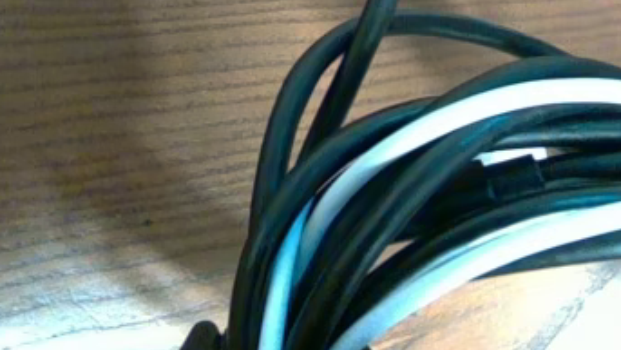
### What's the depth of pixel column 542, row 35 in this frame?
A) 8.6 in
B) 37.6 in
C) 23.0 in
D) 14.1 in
A) 8.6 in

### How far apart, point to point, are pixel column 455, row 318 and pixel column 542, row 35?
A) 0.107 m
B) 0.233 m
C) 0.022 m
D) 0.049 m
A) 0.107 m

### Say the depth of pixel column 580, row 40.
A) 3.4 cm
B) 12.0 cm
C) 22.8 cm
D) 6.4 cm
C) 22.8 cm

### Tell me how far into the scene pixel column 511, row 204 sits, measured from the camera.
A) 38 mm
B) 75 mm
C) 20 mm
B) 75 mm

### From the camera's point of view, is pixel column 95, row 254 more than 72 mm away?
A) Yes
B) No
A) Yes

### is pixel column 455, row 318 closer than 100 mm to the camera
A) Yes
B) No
B) No

